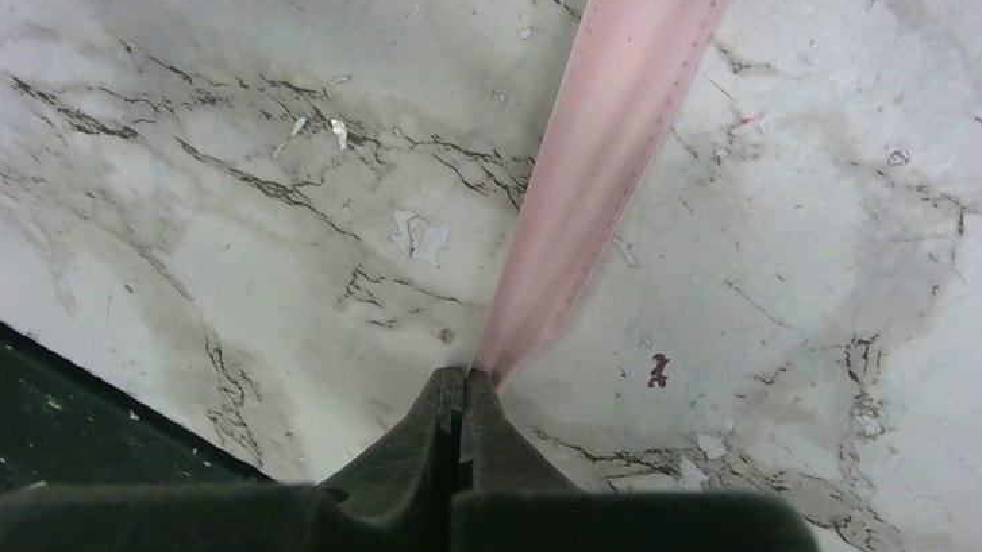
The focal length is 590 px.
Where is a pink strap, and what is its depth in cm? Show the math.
Location: (649, 22)
Endpoints: (540, 147), (632, 190)
Size in the image = sqrt((632 - 540)^2 + (190 - 147)^2) = 102 px
True size ≈ 2.2 cm
Depth = focal length * true size / size in the image = 590 * 2.2 / 102 = 12.7 cm
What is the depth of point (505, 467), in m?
0.084
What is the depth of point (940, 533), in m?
0.154
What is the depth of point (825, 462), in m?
0.150
